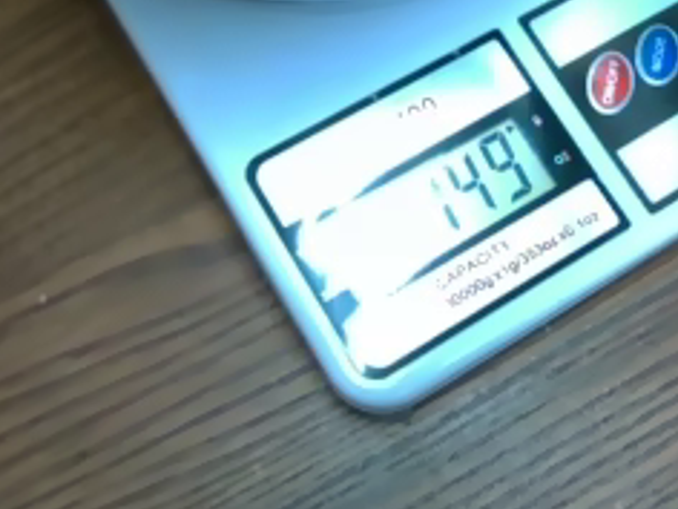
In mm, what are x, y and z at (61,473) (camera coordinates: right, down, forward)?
(-59, 47, 211)

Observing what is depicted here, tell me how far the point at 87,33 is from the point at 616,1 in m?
0.135

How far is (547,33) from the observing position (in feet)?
0.701

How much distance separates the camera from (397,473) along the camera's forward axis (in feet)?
0.669

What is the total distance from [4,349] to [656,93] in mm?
160

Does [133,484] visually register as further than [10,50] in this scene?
No

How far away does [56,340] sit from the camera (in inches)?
8.70

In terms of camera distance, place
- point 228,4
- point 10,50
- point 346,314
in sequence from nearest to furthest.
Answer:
point 346,314
point 228,4
point 10,50

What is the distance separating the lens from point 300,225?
0.671 feet

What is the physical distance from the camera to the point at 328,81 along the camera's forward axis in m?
0.213

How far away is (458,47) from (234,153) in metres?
0.057

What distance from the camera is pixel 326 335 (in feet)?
0.650

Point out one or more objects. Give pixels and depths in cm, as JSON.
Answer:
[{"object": "scale", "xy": [395, 79], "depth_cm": 21.2}]

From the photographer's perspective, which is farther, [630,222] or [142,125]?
[142,125]

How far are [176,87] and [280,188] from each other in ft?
0.115

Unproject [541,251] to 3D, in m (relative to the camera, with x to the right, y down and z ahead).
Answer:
(0.045, -0.001, 0.202)

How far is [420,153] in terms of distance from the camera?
0.682ft

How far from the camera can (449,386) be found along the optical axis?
0.209 m
